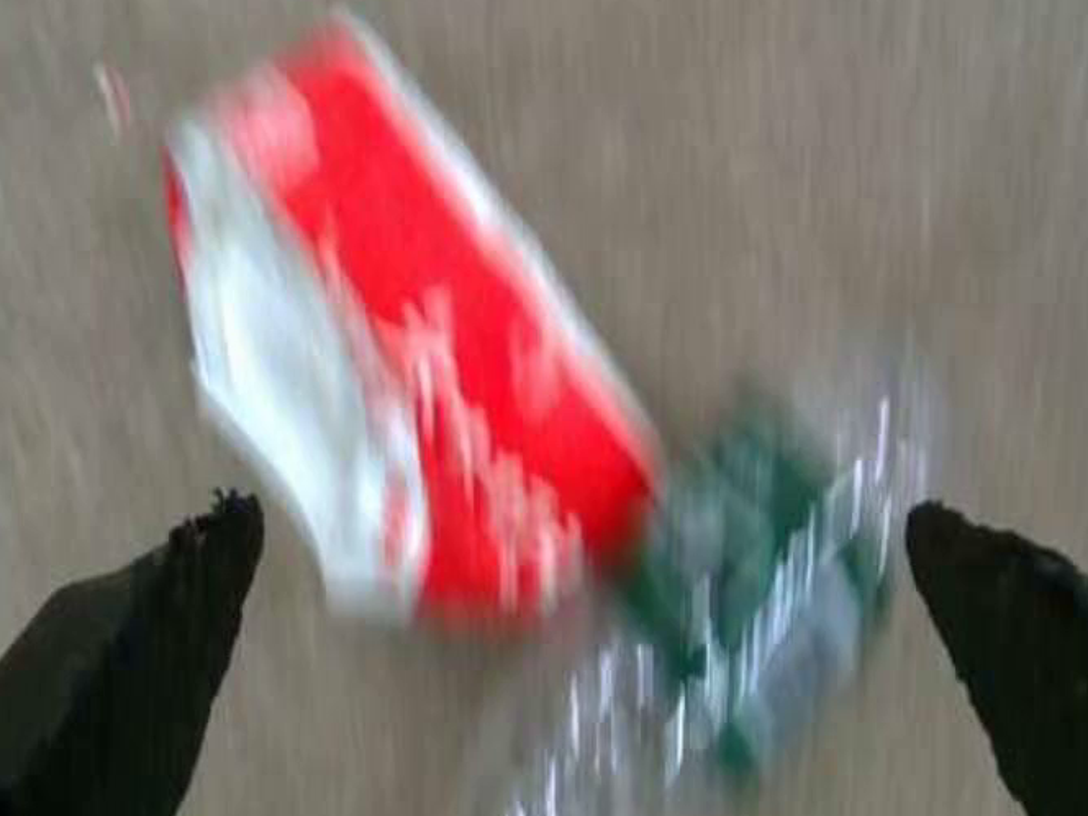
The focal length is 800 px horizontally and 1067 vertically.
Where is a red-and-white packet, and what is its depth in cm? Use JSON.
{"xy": [400, 359], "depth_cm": 22.7}
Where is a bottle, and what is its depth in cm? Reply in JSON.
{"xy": [744, 605], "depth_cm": 19.3}
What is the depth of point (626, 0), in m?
0.28
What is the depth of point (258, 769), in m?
0.24
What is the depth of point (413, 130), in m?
0.26
